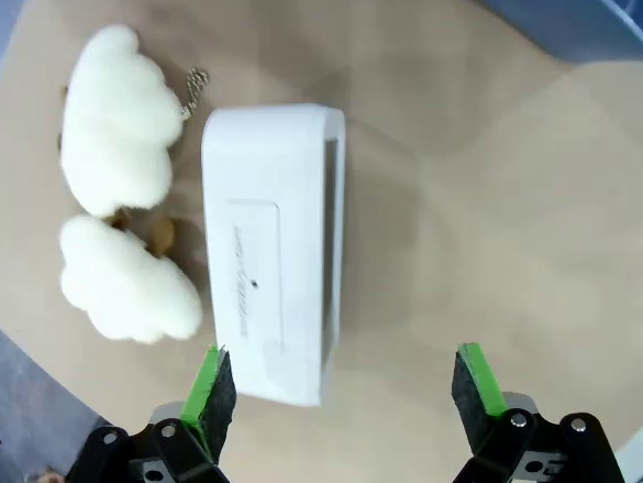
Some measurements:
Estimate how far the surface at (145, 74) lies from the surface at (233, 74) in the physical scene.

about 1.9 in

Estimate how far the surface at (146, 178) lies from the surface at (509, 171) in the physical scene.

about 7.7 in

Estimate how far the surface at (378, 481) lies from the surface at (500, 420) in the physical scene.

about 9.6 in

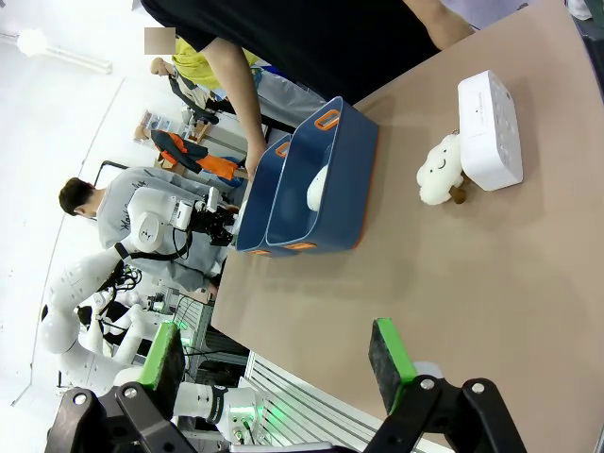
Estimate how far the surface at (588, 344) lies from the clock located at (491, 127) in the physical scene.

about 9.3 in

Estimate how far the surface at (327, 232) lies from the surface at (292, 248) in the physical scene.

about 4.7 in

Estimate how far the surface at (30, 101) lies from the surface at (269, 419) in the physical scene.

about 198.4 in

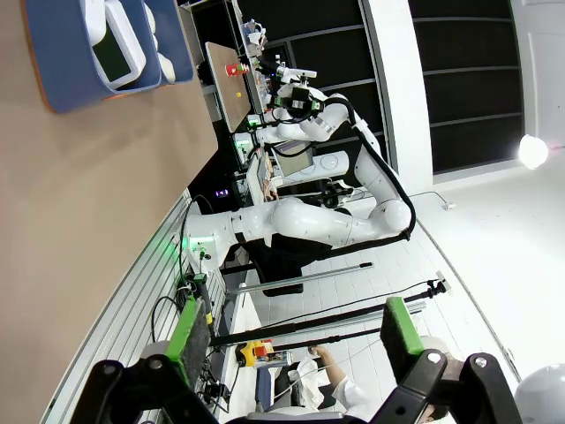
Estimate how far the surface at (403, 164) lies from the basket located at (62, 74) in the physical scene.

about 172.2 in

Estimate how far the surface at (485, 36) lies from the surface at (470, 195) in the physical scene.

about 93.4 in

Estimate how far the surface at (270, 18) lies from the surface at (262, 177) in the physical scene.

about 94.5 in

